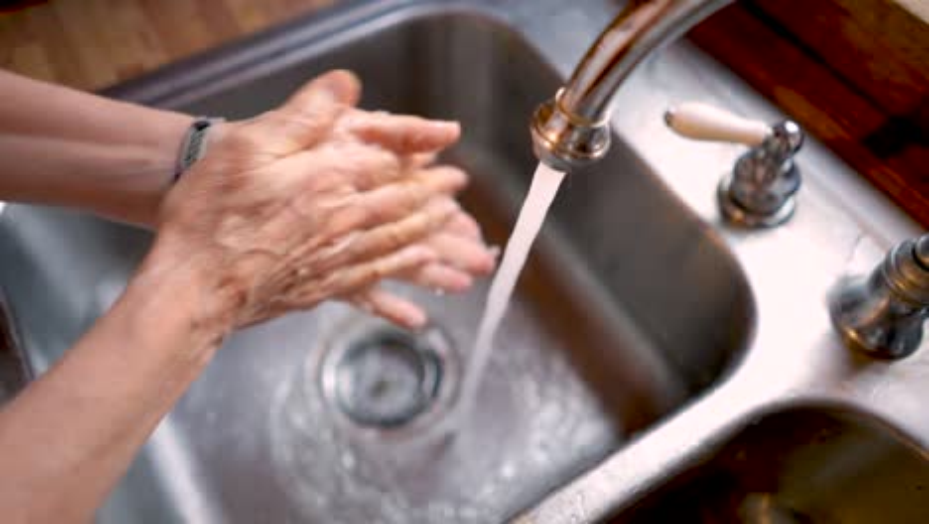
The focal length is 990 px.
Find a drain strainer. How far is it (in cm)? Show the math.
Position in the image: (384, 376)
Edge pixels: (322, 388), (443, 362)
Size in pixels = √((443 − 322)² + (388 − 362)²) = 124 px
Physical size ≈ 9.9 cm
Distance from the camera = focal length × physical size ÷ size in pixels = 990 × 9.9 ÷ 124 = 79.0 cm
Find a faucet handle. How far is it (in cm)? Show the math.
Position in the image: (751, 169)
Edge pixels: (693, 102), (791, 215)
Size in pixels = √((791 − 693)² + (215 − 102)²) = 150 px
Physical size ≈ 9.5 cm
Distance from the camera = focal length × physical size ÷ size in pixels = 990 × 9.5 ÷ 150 = 62.7 cm
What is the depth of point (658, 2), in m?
0.46
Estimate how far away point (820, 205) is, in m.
0.67
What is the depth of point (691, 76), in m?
0.73
